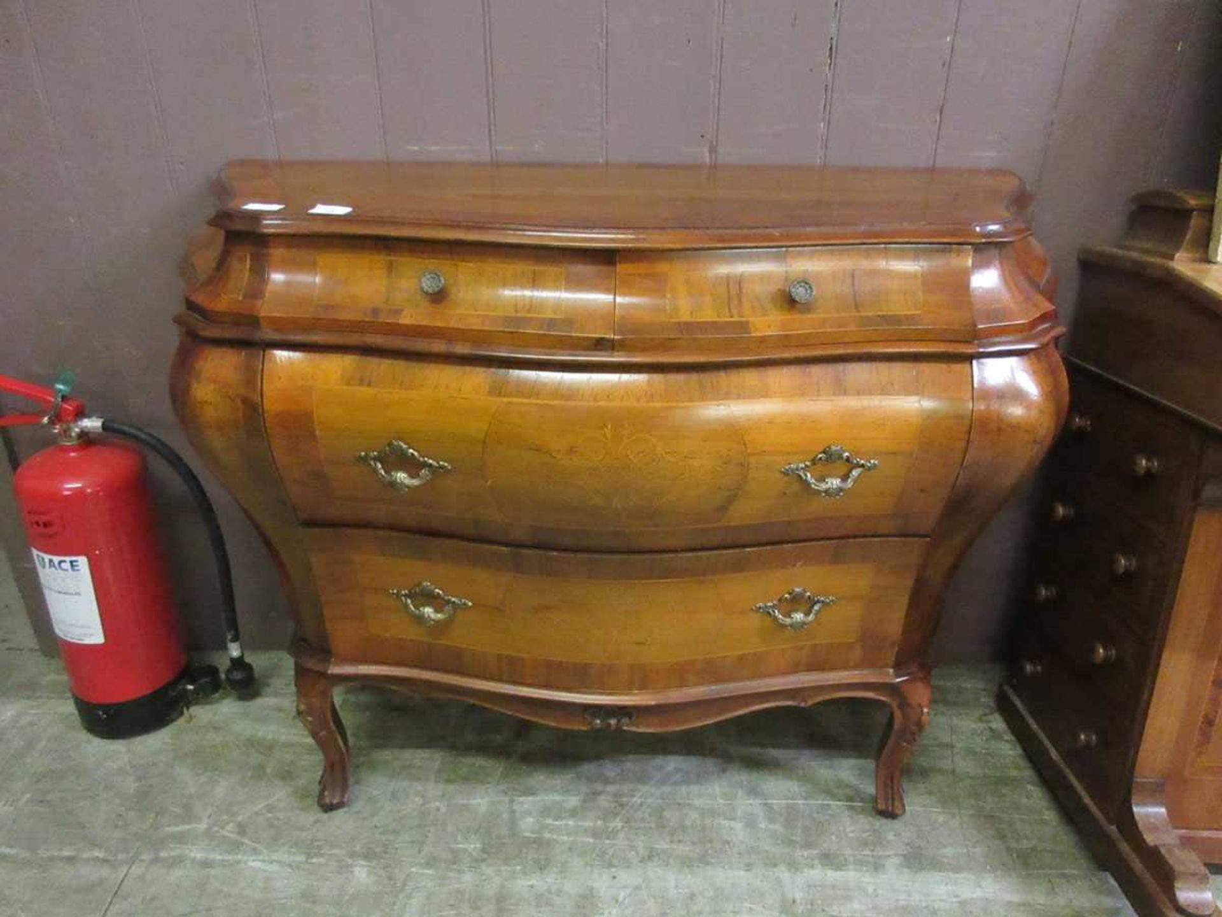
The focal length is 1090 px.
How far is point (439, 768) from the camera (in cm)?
177.8
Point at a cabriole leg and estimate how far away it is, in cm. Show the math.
Location: (324, 735)
Edge pixels: (305, 667), (340, 807)
Size in pixels = sqrt((340 - 305)^2 + (807 - 667)^2) = 144 px
Real size ≈ 21.5 cm
Depth = focal length * real size / size in pixels = 1090 * 21.5 / 144 = 162.7 cm
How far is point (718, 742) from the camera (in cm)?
184.1
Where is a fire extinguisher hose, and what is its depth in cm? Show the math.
Location: (216, 540)
Edge pixels: (146, 430), (253, 688)
Size in pixels = sqrt((253 - 146)^2 + (688 - 430)^2) = 279 px
Real size ≈ 47.2 cm
Depth = focal length * real size / size in pixels = 1090 * 47.2 / 279 = 184.4 cm
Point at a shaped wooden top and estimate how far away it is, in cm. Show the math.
Location: (621, 203)
Edge pixels: (224, 197), (1024, 203)
Size in pixels = sqrt((1024 - 224)^2 + (203 - 197)^2) = 800 px
Real size ≈ 101.0 cm
Depth = focal length * real size / size in pixels = 1090 * 101.0 / 800 = 137.6 cm
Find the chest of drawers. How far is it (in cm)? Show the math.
Location: (618, 425)
Edge pixels: (184, 425), (1053, 430)
Size in pixels = sqrt((1053 - 184)^2 + (430 - 425)^2) = 869 px
Real size ≈ 104.7 cm
Depth = focal length * real size / size in pixels = 1090 * 104.7 / 869 = 131.3 cm
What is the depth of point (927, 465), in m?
1.323
